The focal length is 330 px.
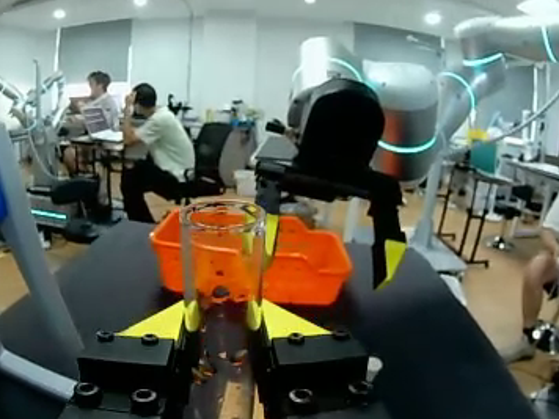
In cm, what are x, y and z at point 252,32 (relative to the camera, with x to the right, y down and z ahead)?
(-34.5, -273.4, 463.8)

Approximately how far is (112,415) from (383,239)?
0.778 feet

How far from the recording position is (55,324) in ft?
0.696

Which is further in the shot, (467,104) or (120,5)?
(120,5)

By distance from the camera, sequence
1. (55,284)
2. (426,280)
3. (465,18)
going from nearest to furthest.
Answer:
(55,284) → (426,280) → (465,18)

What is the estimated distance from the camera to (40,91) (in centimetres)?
225.4

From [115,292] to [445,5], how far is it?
15.131 feet

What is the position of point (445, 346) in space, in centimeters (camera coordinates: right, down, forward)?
(24.0, 19.3, 40.3)

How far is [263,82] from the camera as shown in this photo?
4.912 m

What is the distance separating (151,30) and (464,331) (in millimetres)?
5684

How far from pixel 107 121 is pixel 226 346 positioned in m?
2.854

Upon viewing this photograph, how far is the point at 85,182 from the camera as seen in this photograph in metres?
1.703

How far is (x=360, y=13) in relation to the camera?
4214mm

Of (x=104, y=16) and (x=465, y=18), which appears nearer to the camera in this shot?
(x=465, y=18)

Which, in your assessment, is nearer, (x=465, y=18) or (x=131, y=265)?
(x=131, y=265)

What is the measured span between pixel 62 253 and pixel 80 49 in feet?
14.818

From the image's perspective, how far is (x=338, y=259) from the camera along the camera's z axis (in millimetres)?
532

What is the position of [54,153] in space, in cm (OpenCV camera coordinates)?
(-190.3, -45.8, 234.2)

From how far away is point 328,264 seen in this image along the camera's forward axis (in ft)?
1.855

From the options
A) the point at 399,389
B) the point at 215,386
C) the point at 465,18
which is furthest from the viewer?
the point at 465,18

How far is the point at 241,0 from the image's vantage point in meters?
3.970

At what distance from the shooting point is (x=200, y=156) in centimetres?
254.2

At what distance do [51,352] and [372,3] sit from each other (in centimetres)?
475.8
